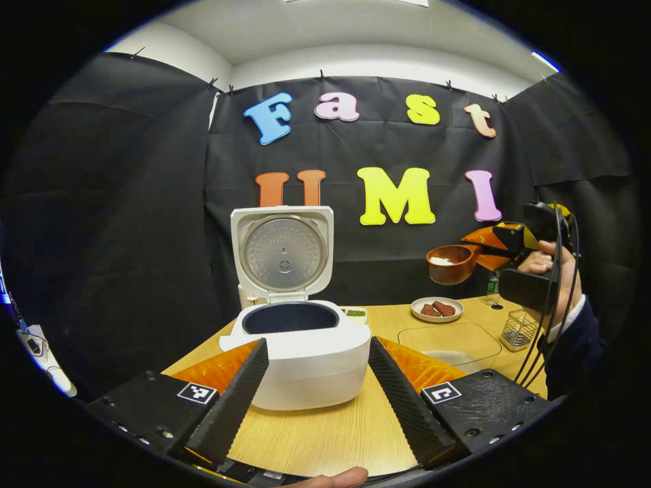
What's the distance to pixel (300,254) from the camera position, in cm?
It's 48.7 cm away.
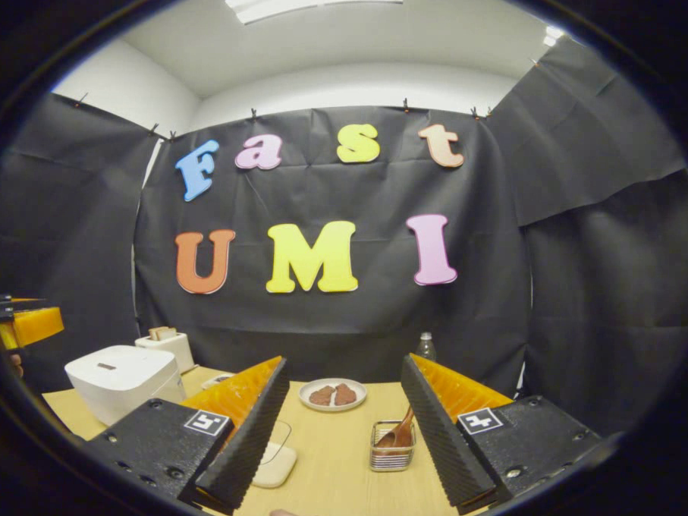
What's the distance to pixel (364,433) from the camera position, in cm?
It's 42.0 cm away.
